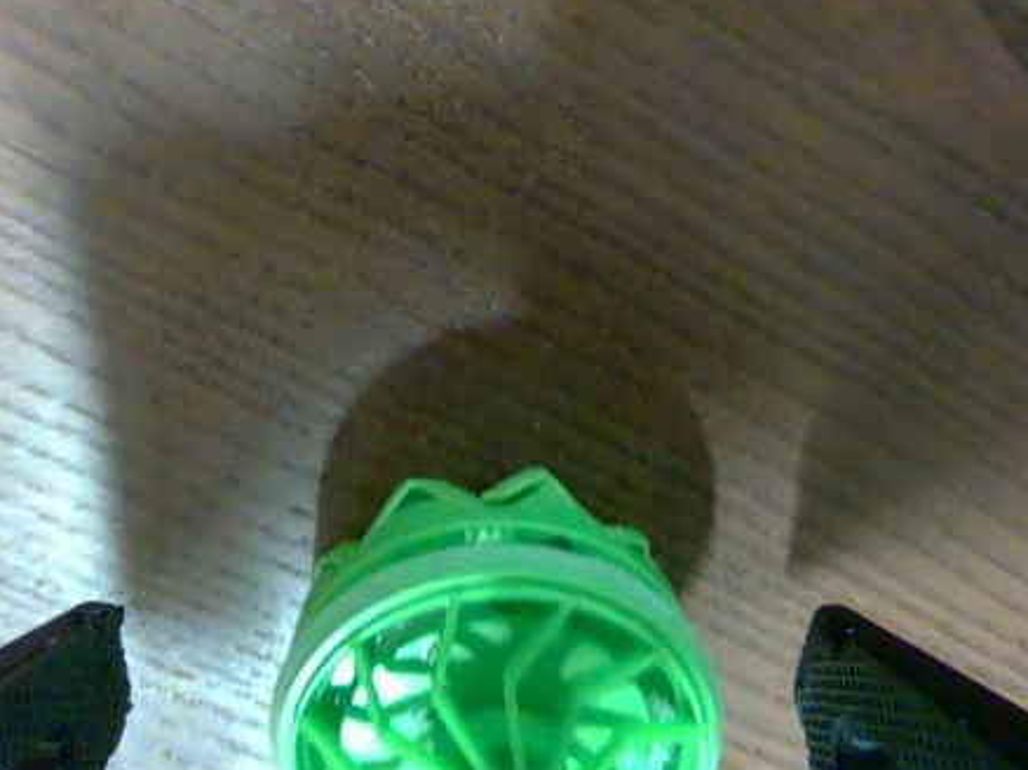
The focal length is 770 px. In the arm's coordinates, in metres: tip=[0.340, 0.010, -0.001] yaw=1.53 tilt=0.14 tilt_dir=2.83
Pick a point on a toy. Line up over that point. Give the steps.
Toy: at (496, 656)
Where the gripper would land: (443, 647)
Gap right in the picture: about 0.005 m
Gap up in the picture: about 0.009 m
Picture right, in the arm's axes = (cos(yaw), sin(yaw)) = (cos(1.53), sin(1.53)) = (0.041, 0.999)
Picture up, in the arm's axes = (-sin(yaw), cos(yaw)) = (-0.999, 0.041)
Move = gap right * picture right + gap up * picture up = 0.005 * (0.041, 0.999) + 0.009 * (-0.999, 0.041) = (-0.009, 0.005) m
Target = tip + move = (0.340, 0.010) + (-0.009, 0.005) = (0.331, 0.015) m
Length of the move = sqrt((-0.009)^2 + 0.005^2) = 0.010 m
Lined up already (within 0.02 m)? 0.010 < 0.02, so yes
